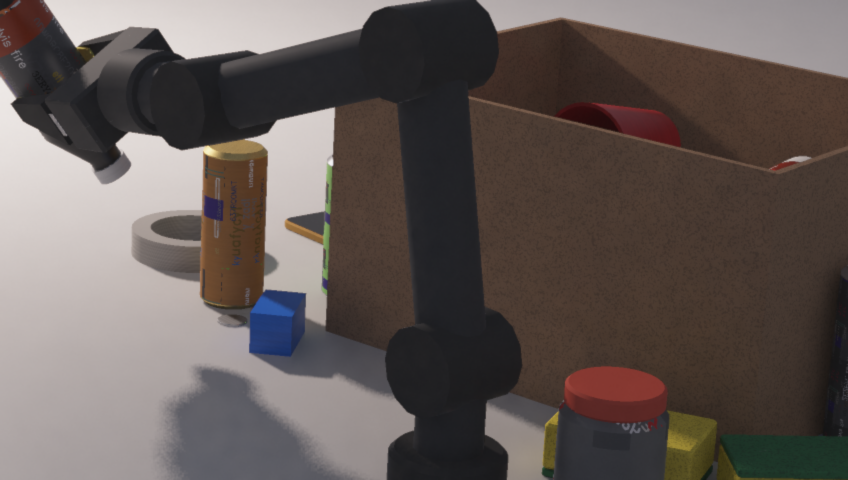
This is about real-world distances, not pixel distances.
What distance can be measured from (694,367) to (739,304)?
64 millimetres

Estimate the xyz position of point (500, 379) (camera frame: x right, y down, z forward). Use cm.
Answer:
(5.1, 9.3, 153.7)

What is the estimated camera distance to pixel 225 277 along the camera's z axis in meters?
1.902

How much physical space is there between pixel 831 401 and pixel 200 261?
1.793 ft

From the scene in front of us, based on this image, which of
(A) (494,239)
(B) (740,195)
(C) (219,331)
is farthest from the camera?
(C) (219,331)

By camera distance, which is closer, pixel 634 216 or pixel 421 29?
pixel 421 29

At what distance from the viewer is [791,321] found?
1640 mm

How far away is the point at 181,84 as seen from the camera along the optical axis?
159.6cm

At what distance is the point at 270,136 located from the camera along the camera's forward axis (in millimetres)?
2446

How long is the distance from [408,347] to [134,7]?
5.230 feet

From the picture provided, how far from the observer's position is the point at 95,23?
9.598 feet

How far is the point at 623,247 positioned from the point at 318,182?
670 millimetres

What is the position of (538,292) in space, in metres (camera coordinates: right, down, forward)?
(0.086, 0.039, 1.728)

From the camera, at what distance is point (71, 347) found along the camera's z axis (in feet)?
5.937

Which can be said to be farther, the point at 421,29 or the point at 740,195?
the point at 740,195

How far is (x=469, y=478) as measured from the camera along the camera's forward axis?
1.529 m

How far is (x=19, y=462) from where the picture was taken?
159.0 centimetres
